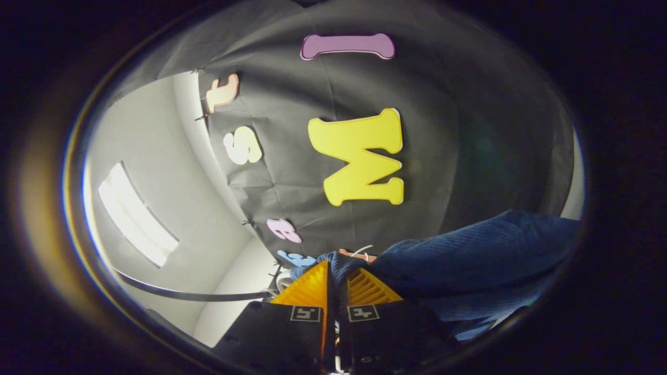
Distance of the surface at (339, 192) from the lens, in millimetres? 605
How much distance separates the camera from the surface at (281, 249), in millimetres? 1027
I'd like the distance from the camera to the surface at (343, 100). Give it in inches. 16.8
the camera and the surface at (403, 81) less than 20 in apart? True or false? True
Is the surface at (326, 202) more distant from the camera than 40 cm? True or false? True
